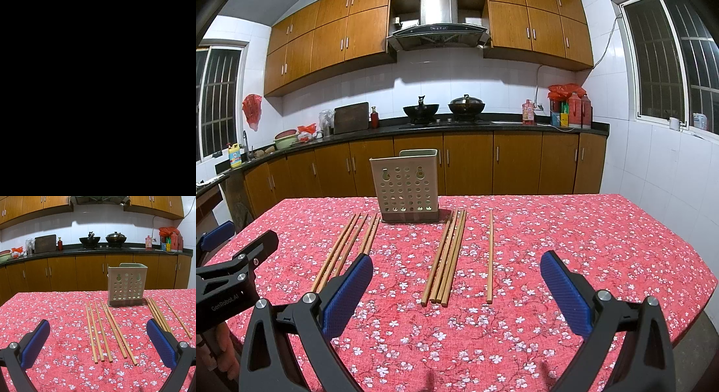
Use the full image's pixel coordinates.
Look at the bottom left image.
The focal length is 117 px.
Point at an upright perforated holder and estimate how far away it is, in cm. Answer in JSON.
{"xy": [126, 286], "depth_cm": 38.6}
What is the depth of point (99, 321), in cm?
32.7
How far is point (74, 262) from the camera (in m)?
1.444
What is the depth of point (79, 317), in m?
0.357
